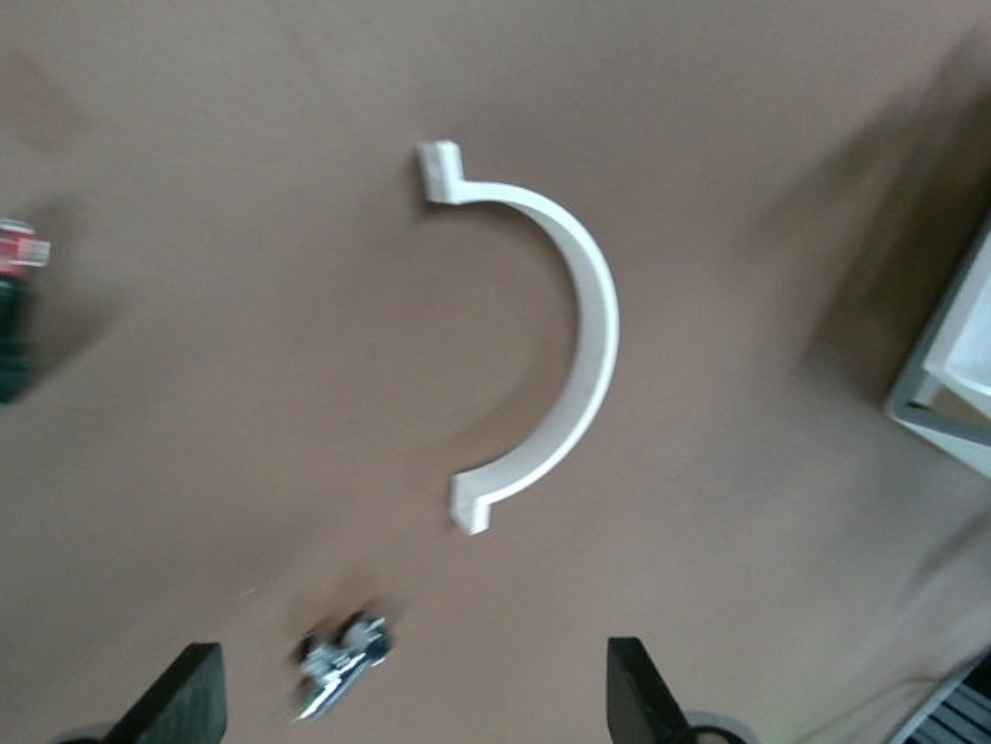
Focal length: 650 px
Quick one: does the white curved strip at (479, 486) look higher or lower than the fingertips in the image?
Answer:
In the image, the white curved strip at (479, 486) appears higher than the fingertips.
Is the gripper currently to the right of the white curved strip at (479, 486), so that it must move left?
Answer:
Nope
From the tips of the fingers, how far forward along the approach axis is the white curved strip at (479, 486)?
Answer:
I'd say 182mm.
